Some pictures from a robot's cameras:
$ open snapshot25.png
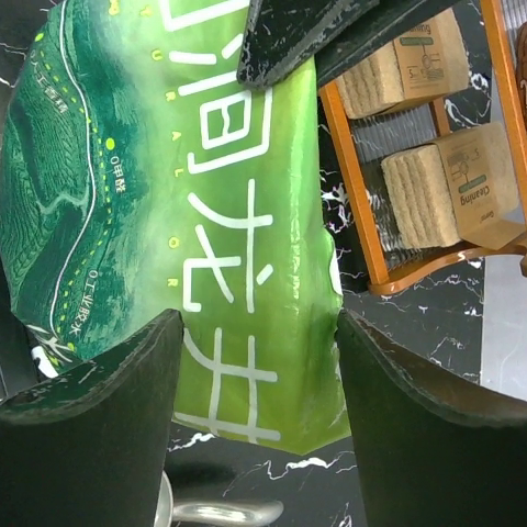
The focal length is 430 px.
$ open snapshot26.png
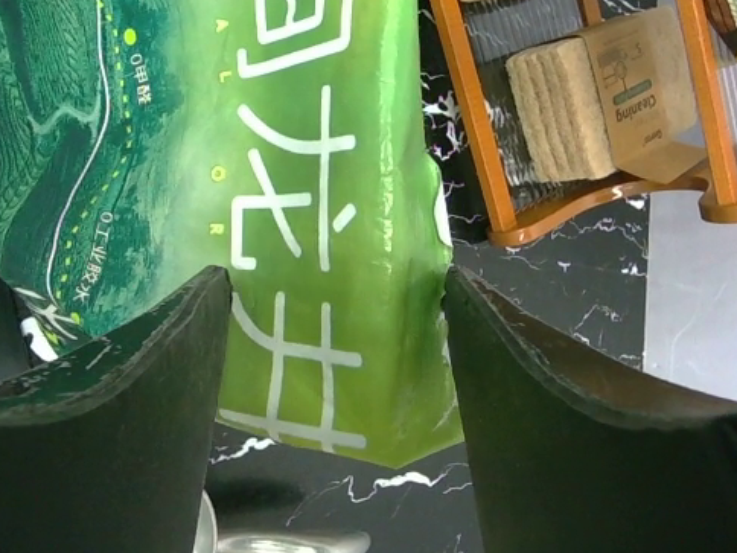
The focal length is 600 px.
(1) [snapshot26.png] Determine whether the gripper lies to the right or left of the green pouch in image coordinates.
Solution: Right.
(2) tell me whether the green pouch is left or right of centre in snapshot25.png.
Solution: Left.
